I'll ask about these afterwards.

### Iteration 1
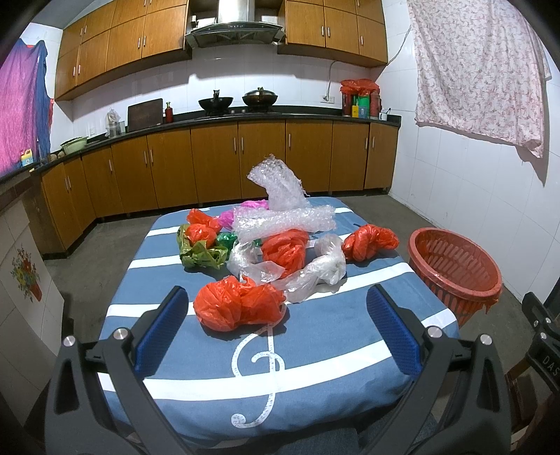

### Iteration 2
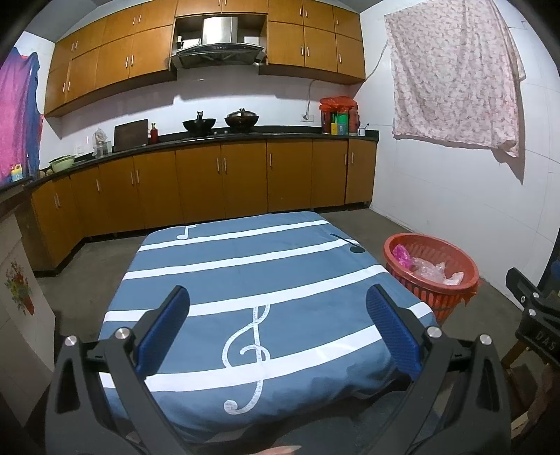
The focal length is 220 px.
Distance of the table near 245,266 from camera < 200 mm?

no

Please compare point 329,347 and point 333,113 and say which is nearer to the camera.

point 329,347

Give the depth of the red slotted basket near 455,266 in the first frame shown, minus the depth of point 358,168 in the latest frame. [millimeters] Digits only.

-1517

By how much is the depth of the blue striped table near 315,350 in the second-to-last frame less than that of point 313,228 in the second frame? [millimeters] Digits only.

357

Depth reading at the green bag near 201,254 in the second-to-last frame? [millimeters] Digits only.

333

